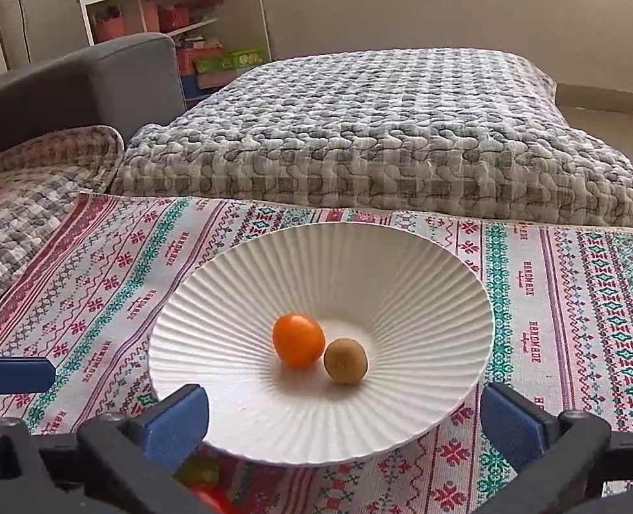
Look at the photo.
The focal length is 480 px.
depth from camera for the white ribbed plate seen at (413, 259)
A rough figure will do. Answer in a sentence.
The distance between the lens and the white ribbed plate seen at (413, 259) is 33 cm.
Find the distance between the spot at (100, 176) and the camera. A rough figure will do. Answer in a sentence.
In this image, the depth of the spot at (100, 176) is roughly 55 cm.
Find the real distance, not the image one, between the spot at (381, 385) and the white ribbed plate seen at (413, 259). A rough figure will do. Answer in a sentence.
The estimated distance from the white ribbed plate seen at (413, 259) to the spot at (381, 385) is 10 cm.
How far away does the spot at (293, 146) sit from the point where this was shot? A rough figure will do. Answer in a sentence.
Relative to the camera, the spot at (293, 146) sits at a depth of 49 cm.
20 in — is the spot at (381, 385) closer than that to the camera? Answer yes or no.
Yes
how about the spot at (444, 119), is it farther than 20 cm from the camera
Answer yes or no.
Yes
